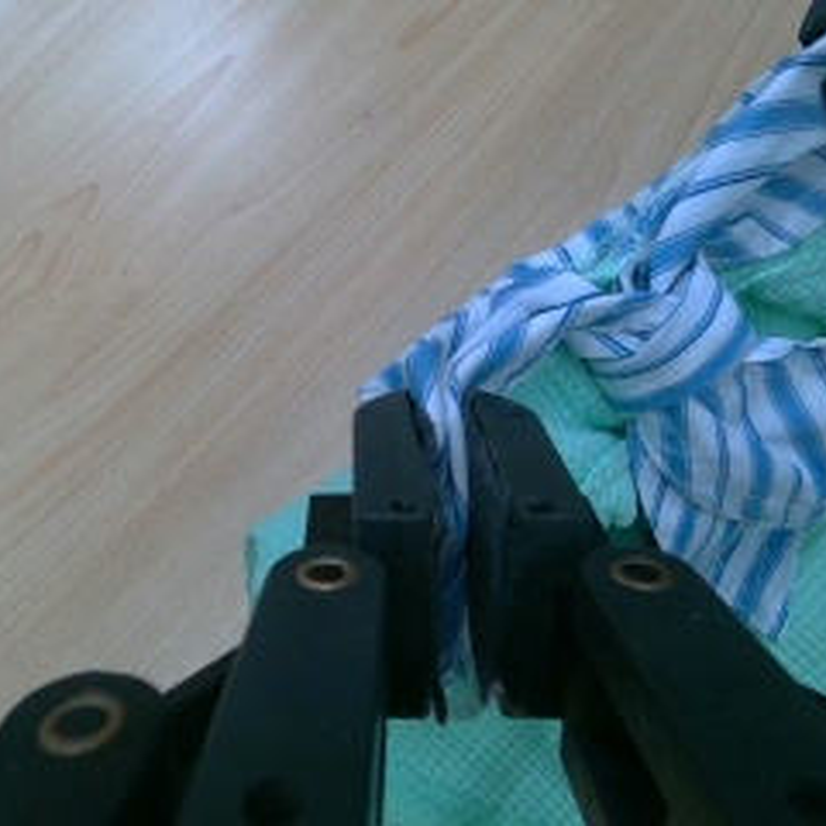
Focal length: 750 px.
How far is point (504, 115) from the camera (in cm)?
24.6
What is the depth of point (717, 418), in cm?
10.7
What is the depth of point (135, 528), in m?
0.199
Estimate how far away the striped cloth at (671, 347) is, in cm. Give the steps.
Physical size ≈ 5.9 cm
Endpoints: (582, 230), (808, 526)
Size in pixels = √((808 − 582)² + (526 − 230)²) = 372 px
Distance = focal length × physical size / size in pixels = 750 × 5.9 / 372 = 11.9 cm
